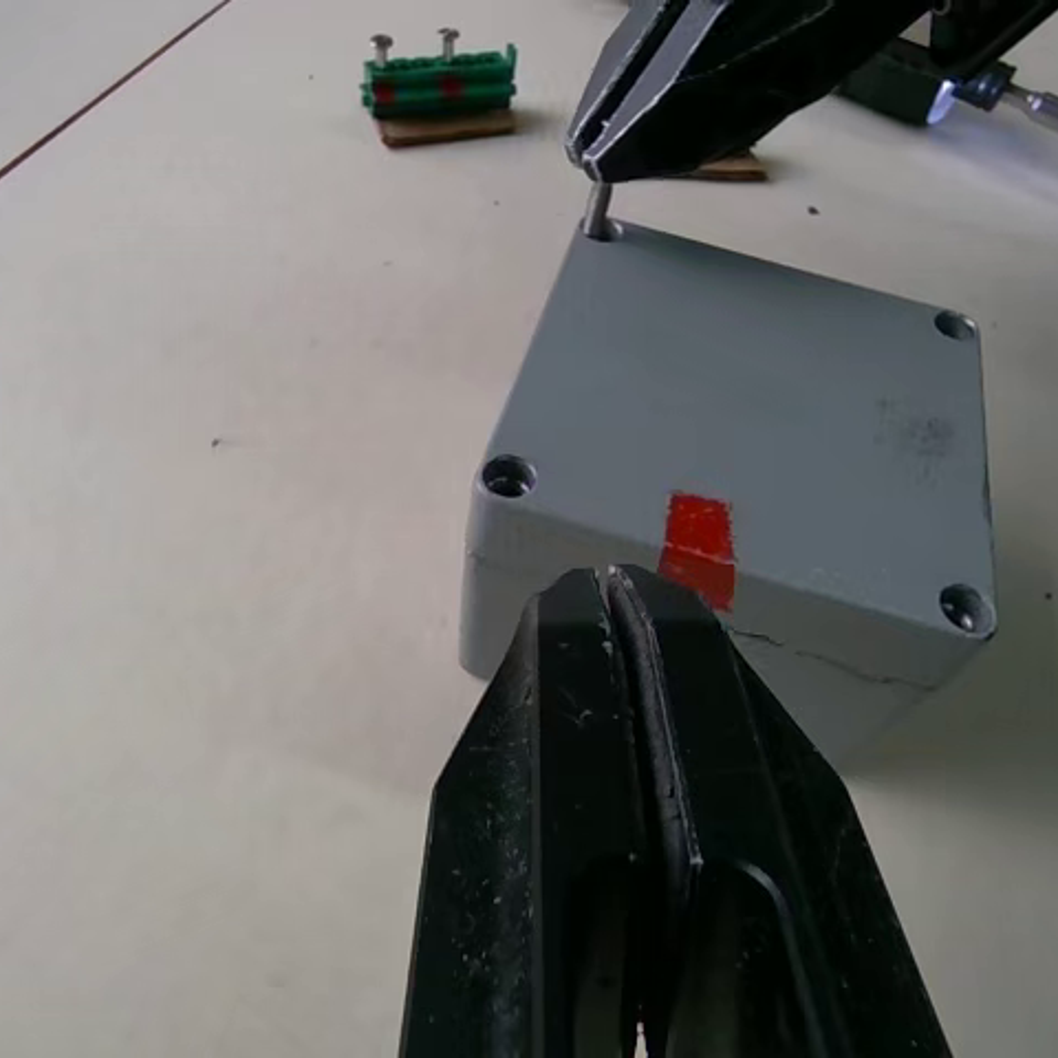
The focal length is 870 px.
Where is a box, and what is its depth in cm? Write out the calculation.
Position in the image: (743, 474)
Endpoints: (492, 436), (994, 555)
Span in pixels = √((994 − 492)² + (555 − 436)²) = 516 px
Actual span ≈ 7.7 cm
Depth = focal length × actual span / span in pixels = 870 × 7.7 / 516 = 13.0 cm
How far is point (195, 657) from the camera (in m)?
0.17
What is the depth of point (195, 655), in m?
0.17
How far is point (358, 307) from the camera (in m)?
0.22
